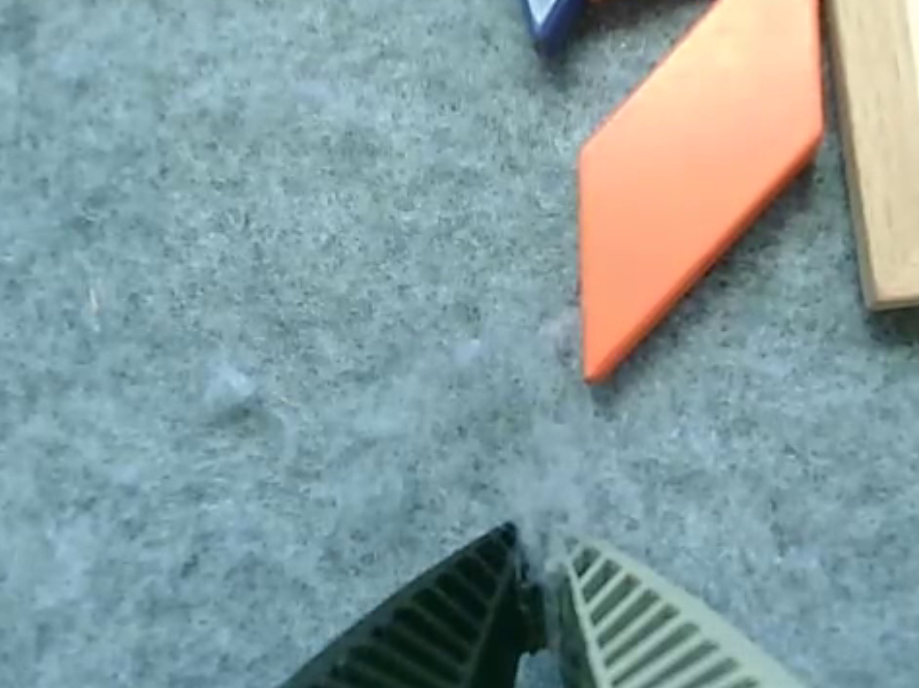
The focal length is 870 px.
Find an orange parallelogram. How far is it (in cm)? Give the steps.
Pixel: (716, 132)
Edges: (630, 97), (758, 215)
Size in pixels = sqrt((758 - 630)^2 + (215 - 97)^2) = 174 px
Physical size: about 2.6 cm
Depth = focal length * physical size / size in pixels = 870 * 2.6 / 174 = 13.0 cm
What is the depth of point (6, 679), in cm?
14.6
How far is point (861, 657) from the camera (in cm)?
12.8
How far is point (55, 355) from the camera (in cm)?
14.9
